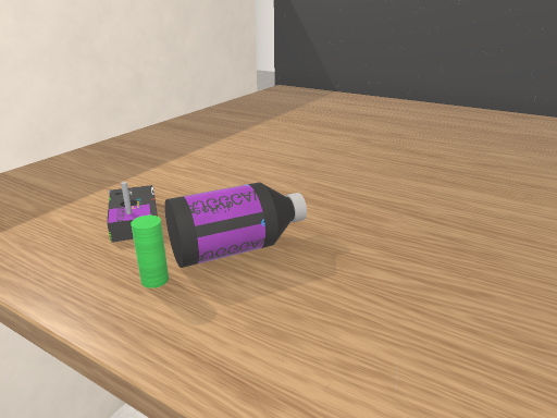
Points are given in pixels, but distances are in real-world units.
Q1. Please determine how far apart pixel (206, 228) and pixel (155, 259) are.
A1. 5.2 cm.

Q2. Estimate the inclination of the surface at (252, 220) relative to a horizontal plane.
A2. 67°.

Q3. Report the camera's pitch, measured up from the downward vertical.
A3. 64°.

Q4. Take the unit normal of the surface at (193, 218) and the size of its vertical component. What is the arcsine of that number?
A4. 47°.

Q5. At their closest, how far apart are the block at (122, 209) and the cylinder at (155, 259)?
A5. 7.1 cm.

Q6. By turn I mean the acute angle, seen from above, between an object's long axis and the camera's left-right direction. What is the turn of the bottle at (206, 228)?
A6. 25°.

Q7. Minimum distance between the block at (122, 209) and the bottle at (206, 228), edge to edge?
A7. 3.1 cm.

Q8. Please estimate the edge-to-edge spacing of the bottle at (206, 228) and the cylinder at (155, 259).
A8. 1.3 cm.

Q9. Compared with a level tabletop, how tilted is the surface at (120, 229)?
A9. 90°.

